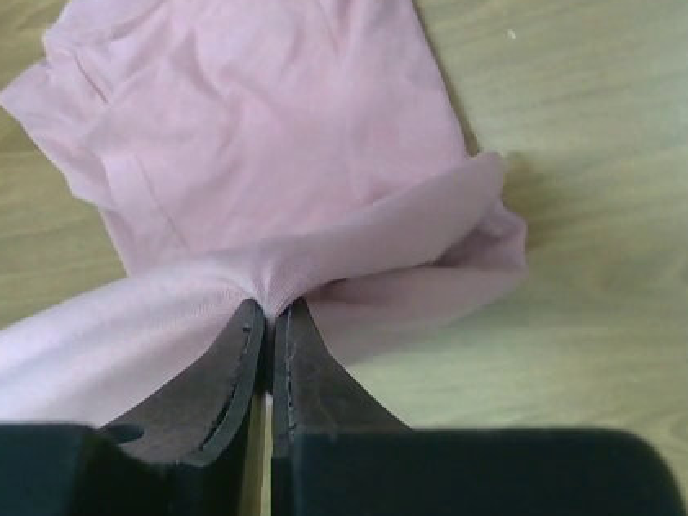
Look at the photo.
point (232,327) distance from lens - 11.9 centimeters.
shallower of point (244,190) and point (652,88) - Point (652,88).
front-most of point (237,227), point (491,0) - Point (491,0).
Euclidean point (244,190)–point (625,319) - 20.6 centimeters.
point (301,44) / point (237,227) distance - 10.9 centimeters.
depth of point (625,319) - 29.8 centimeters.
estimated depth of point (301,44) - 34.0 centimeters.
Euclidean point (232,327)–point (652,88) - 23.8 centimeters.
